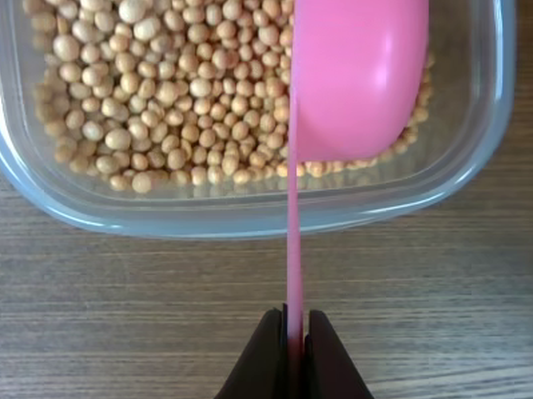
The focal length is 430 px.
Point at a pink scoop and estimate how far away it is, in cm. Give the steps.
Location: (361, 2)
Endpoints: (293, 47), (426, 47)
Apparent size = 426 - 293 = 133 px
Real size ≈ 3.3 cm
Depth = focal length × real size / apparent size = 430 × 3.3 / 133 = 10.7 cm
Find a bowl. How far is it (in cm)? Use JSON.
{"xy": [349, 199], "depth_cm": 13.5}
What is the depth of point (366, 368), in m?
0.218
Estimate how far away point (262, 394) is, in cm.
6.0
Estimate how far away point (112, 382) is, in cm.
20.7
